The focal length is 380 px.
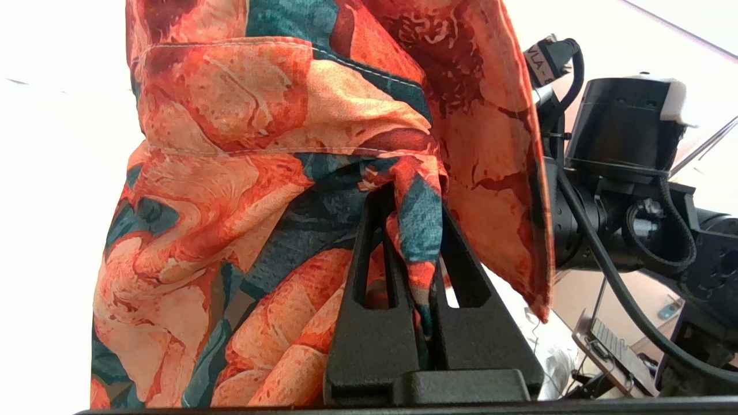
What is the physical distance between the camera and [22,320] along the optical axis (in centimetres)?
39.0

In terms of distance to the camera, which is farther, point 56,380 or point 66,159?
point 66,159

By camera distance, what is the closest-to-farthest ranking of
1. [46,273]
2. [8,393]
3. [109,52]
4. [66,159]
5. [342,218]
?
[342,218] < [8,393] < [46,273] < [66,159] < [109,52]

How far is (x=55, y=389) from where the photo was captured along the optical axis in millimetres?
358

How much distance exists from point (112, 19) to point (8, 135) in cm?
32.8

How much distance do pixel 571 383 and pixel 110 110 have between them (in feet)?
5.374

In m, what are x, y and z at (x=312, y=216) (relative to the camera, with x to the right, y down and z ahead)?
(-0.021, 0.002, 0.138)

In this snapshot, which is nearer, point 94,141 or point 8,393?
point 8,393

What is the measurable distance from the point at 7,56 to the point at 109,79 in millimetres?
167

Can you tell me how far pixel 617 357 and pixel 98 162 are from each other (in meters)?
1.423

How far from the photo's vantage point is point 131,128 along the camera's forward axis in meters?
0.774

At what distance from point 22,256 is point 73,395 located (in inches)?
7.57

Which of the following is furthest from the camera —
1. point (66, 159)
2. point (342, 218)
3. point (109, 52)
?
point (109, 52)

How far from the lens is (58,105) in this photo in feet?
2.252

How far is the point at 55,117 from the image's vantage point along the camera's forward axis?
657 mm

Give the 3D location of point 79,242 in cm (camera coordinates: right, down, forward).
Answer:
(-39.4, 4.3, 50.0)

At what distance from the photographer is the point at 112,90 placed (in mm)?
813

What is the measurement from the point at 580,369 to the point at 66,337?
5.125 ft

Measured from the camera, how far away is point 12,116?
0.598 m

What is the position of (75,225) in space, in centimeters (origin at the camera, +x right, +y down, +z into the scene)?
(-41.3, 2.0, 51.7)

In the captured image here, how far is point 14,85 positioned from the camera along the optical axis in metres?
0.655

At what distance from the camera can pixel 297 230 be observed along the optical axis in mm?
140

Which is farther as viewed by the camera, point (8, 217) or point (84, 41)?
point (84, 41)
